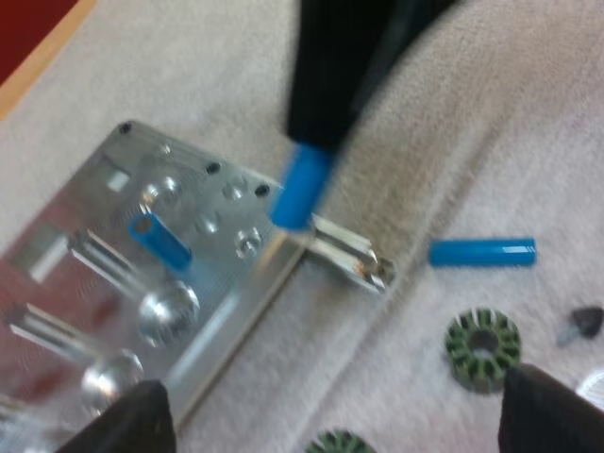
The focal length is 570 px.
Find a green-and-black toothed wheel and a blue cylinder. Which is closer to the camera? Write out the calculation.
Green-and-black toothed wheel: pixel (481, 339), depth ≈ 32.1 cm
Blue cylinder: pixel (460, 252), depth ≈ 37.3 cm
Comparison: 32.1 < 37.3
Closer to the camera: green-and-black toothed wheel
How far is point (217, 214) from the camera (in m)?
0.384
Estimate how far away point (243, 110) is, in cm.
50.8
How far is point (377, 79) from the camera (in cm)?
16.5
